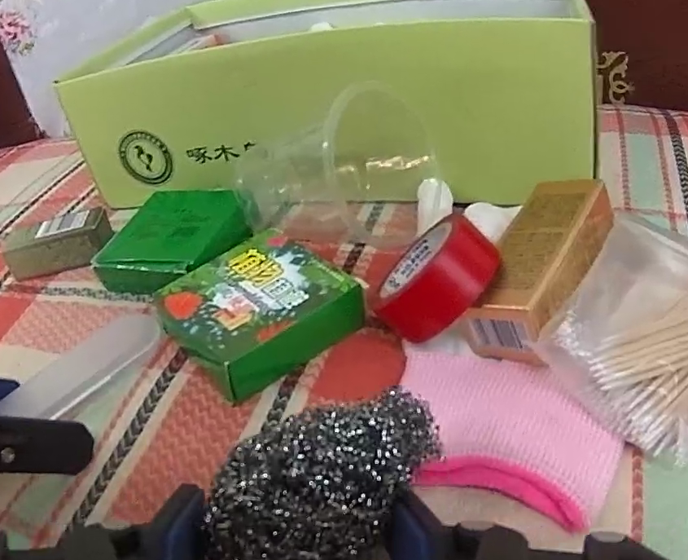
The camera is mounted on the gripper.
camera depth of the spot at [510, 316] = 18.7 cm
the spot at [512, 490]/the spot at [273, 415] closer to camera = The spot at [512, 490]
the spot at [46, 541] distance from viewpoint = 16.7 cm
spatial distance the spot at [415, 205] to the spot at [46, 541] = 21.5 cm
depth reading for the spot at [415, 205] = 28.7 cm
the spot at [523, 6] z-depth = 34.8 cm
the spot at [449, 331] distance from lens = 21.7 cm
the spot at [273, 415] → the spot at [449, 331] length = 7.0 cm
